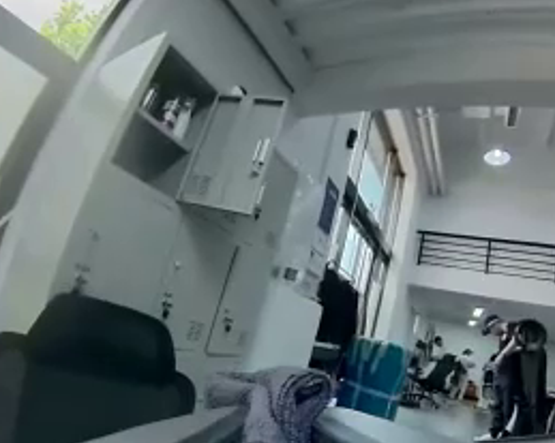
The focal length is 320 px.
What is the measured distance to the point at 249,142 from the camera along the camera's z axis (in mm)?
1054

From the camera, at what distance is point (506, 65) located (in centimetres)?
159.5

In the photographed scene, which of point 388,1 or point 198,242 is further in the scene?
point 388,1

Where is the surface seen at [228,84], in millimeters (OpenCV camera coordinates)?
(-286, -810, 1852)

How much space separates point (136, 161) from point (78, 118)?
0.873 feet

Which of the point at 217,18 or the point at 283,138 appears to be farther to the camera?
the point at 283,138

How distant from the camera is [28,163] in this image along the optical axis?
3.946 ft

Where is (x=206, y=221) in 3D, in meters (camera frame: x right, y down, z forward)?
(-0.249, -0.002, 1.134)

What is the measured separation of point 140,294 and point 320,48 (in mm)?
2091

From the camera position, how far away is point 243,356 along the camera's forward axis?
1.37 m

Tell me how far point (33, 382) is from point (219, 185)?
2.426 ft

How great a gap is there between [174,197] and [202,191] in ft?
0.31

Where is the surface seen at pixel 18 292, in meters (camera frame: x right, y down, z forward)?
(-0.761, 0.194, 0.793)

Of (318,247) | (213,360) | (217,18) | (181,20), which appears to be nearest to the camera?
(213,360)

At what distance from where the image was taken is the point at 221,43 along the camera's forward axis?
5.846 ft

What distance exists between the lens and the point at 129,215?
2.870 feet

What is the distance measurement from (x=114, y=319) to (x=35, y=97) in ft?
3.93

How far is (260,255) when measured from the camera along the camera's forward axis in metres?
1.42

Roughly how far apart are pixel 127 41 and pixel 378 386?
2916mm

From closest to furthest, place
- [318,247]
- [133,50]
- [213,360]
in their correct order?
[133,50]
[213,360]
[318,247]

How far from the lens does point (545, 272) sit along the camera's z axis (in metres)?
5.61

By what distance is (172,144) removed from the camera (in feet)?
3.56

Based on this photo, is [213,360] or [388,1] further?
[388,1]
